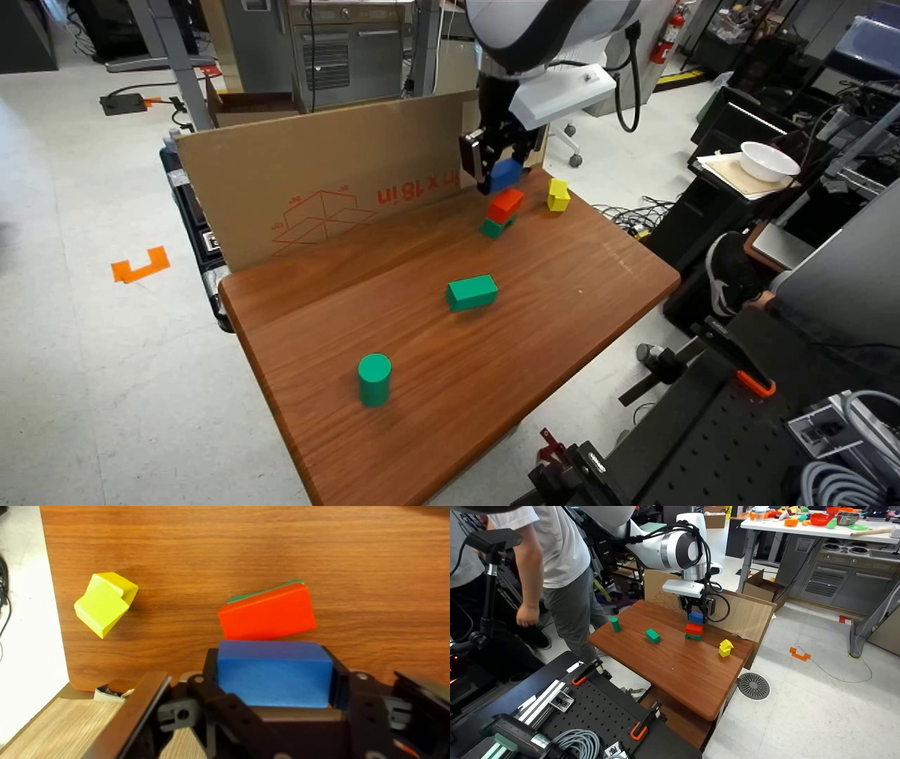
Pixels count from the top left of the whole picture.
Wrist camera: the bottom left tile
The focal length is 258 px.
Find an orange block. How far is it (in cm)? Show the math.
Pixel: (269, 614)
Opposite edges: (221, 627), (311, 602)
Span in pixels = sqrt((311 - 221)^2 + (627 - 602)^2) = 93 px
Actual span: about 6.0 cm
Distance = focal length * actual span / span in pixels = 258 * 6.0 / 93 = 16.6 cm
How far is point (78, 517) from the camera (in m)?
0.230
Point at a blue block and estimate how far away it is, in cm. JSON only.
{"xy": [274, 683], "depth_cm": 14.2}
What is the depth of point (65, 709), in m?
0.262
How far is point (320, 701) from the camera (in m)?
0.143
